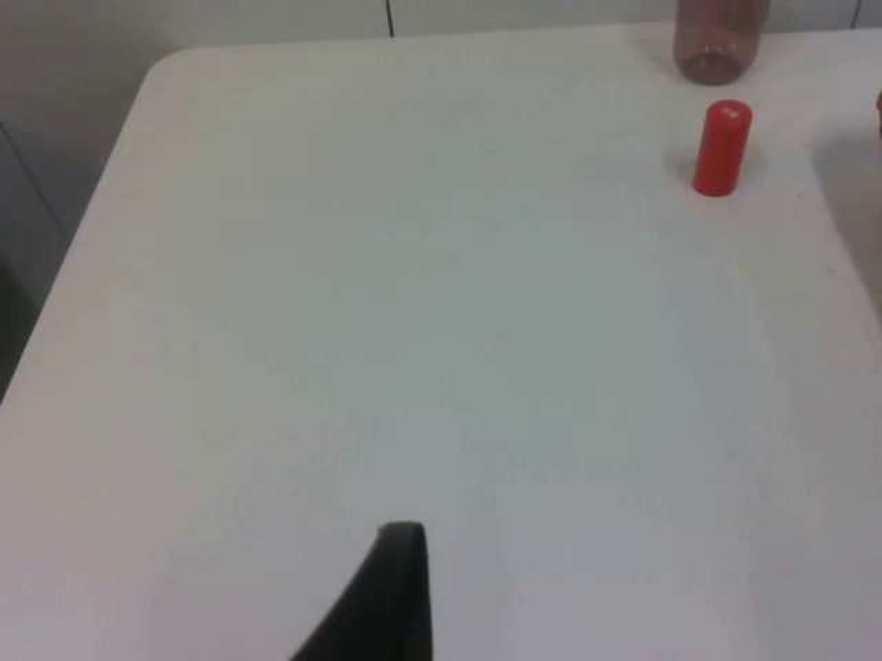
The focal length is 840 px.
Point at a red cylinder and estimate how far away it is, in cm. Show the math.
Pixel: (720, 146)
Opposite edges: (713, 196), (732, 100)
Apparent span = sqrt((732 - 713)^2 + (196 - 100)^2) = 98 px
Real span ≈ 6.7 cm
Depth = focal length * real span / apparent span = 840 * 6.7 / 98 = 57.4 cm
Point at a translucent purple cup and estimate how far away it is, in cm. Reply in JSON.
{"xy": [717, 33], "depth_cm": 65.7}
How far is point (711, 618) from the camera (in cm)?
39.9
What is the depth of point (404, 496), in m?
0.452
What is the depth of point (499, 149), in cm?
65.1
